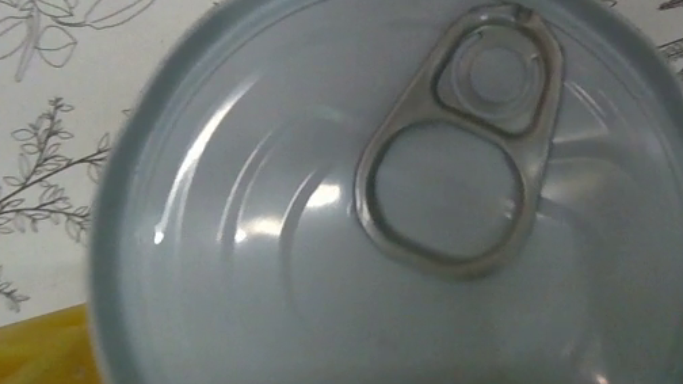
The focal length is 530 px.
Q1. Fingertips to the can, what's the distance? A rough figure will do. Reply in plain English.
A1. About 0.04 meters straight-line.

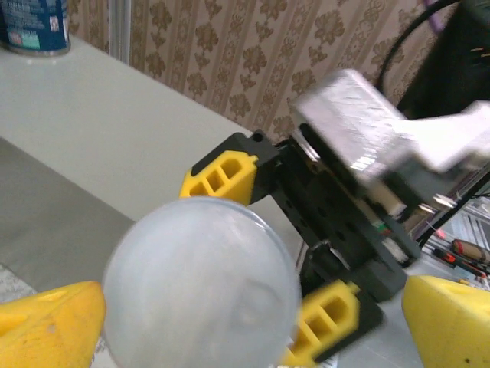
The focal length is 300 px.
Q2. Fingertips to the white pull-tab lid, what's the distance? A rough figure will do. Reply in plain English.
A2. About 0.02 meters straight-line.

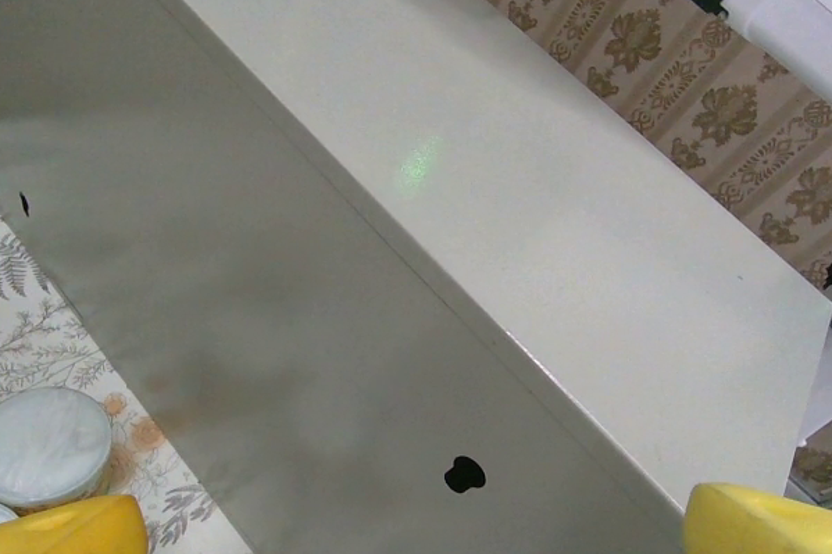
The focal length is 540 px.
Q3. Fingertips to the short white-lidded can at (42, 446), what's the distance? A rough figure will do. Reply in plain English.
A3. About 0.33 meters straight-line.

